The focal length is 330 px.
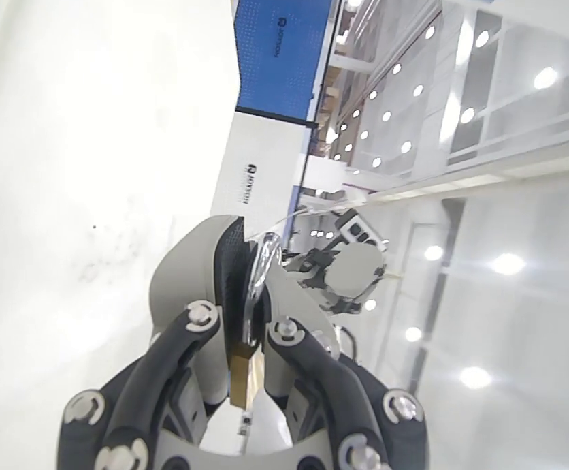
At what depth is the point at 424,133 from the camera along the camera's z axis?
17.699ft

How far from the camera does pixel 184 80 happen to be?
32.7 cm

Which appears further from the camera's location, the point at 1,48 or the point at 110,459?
the point at 1,48

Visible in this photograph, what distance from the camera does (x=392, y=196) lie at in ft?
19.470

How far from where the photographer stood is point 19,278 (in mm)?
144

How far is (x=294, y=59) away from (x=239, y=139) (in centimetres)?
93.1

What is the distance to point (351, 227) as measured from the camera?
0.423 m

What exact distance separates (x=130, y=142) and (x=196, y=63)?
0.557 ft

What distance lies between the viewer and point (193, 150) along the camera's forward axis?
0.442 m

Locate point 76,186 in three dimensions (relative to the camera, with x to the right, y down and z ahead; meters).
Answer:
(-0.120, -0.029, 0.177)

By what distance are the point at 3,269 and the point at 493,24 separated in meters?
5.874

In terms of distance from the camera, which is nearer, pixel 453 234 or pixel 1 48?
pixel 1 48

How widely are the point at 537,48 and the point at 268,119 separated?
3.307m

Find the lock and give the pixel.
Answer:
(241, 381)

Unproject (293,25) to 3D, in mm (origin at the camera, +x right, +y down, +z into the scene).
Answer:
(89, -2035, 3212)

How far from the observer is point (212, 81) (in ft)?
1.488

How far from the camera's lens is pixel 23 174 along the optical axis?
0.133 metres

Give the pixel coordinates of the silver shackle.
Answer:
(264, 251)

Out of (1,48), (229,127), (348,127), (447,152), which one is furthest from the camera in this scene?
(348,127)
